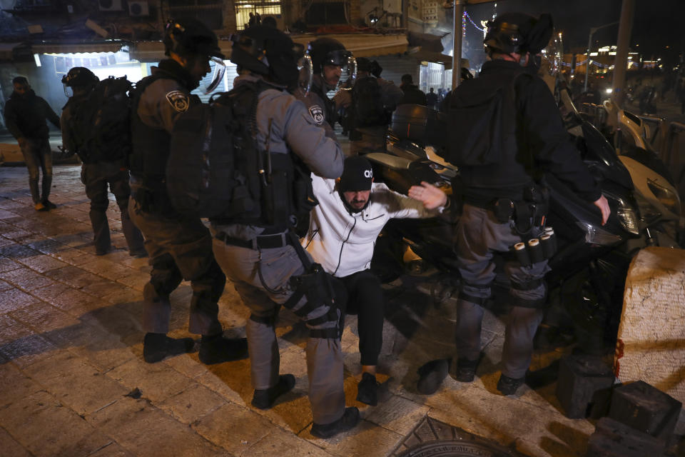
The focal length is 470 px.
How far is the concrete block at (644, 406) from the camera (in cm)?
227.0
